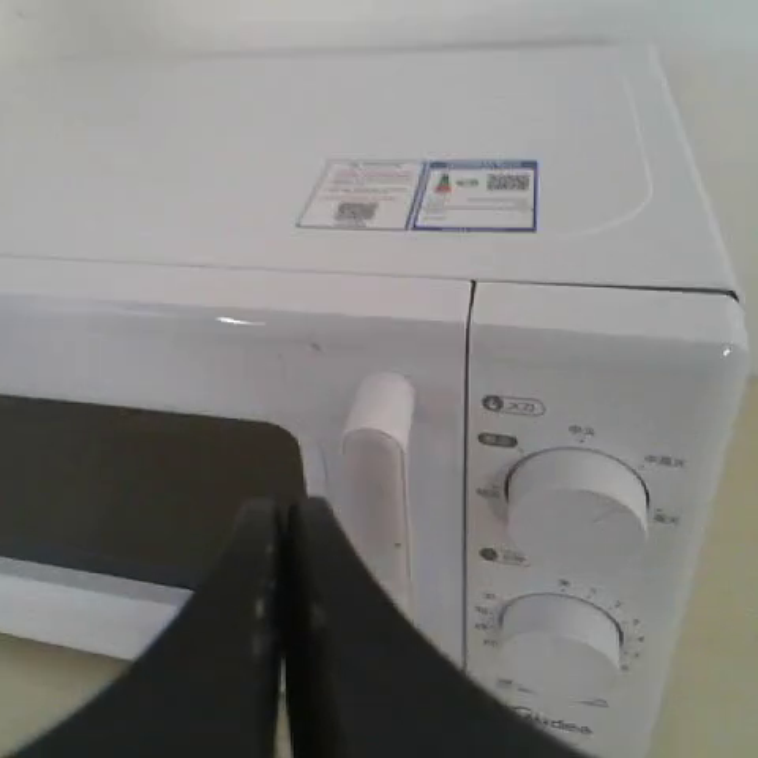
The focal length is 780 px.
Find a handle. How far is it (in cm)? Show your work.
Position in the image: (373, 476)
Edges: (346, 488), (406, 490)
Size in pixels = sqrt((406 - 346)^2 + (490 - 488)^2) = 60 px
True size: about 2.0 cm
Distance from the camera = focal length * true size / size in pixels = 780 * 2.0 / 60 = 26.0 cm
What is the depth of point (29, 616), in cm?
44.3
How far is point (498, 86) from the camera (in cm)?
43.0
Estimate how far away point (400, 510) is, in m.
0.26
